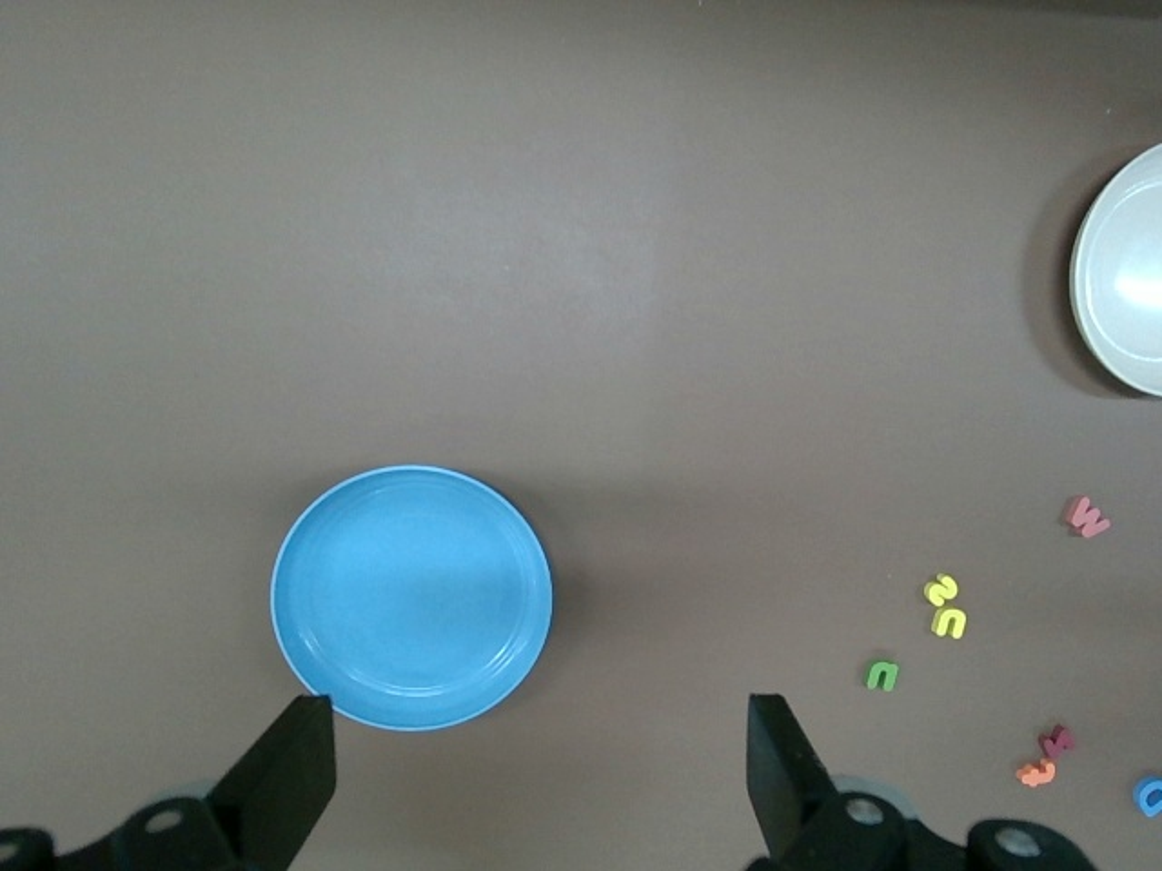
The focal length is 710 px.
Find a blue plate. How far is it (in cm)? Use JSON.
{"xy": [413, 590], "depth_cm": 52.4}
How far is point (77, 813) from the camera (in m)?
0.53
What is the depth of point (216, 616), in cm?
51.6
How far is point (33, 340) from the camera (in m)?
0.48
